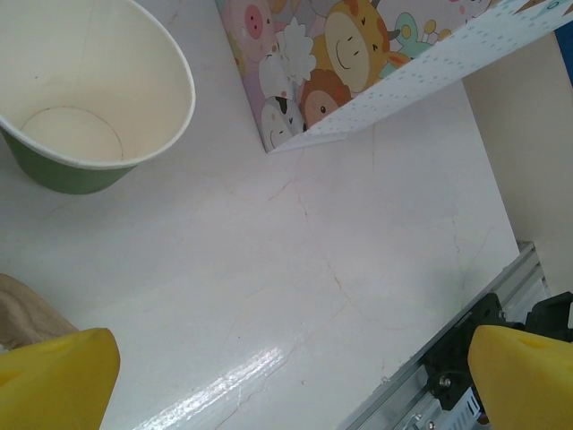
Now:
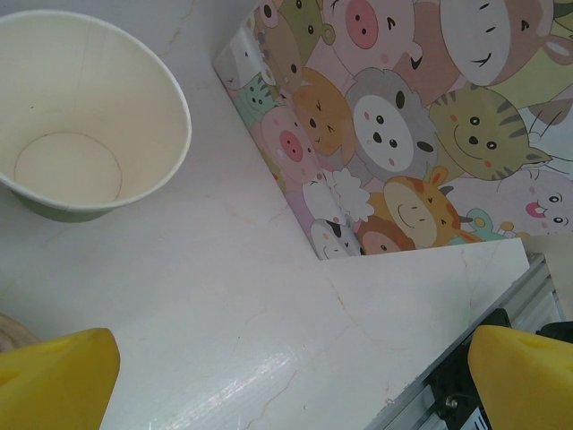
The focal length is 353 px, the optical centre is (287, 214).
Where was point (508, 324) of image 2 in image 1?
[501, 310]
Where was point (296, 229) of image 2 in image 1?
[293, 210]
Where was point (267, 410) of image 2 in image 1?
[266, 384]
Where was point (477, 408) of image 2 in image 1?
[470, 388]
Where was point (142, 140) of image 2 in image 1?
[145, 112]
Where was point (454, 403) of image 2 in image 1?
[447, 382]
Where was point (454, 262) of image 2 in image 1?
[447, 246]
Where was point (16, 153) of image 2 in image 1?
[19, 125]
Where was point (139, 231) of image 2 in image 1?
[140, 206]
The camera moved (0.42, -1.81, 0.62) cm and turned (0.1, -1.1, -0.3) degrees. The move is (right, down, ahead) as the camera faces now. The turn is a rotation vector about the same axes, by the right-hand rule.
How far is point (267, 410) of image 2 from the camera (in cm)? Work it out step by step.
Match in image 1: (266, 384)
Lens distortion: small
Corrected for the turn = (266, 384) rotated by (-0.1, 1.1, 0.3) degrees = (272, 384)
Disparity in y = 384 - 410 = -26 px
Pixels from centre = 384 - 214 = 170 px
Depth = (focal length · move down - pixels from centre · move ahead) / disparity = (353 · (-1.81) - 170 · 0.62) / (-26) = (-638.93 - 105.4) / (-26) = -744.33 / (-26) = 28.6 cm
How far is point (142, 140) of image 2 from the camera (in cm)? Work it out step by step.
Match in image 1: (145, 112)
Lens distortion: small
Corrected for the turn = (145, 112) rotated by (-0.1, 1.1, 0.3) degrees = (153, 113)
Disparity in y = 113 - 140 = -27 px
Pixels from centre = 113 - 214 = -101 px
Depth = (focal length · move down - pixels from centre · move ahead) / disparity = (353 · (-1.81) - (-101) · 0.62) / (-27) = (-638.93 - (-62.62)) / (-27) = -576.31 / (-27) = 21.3 cm
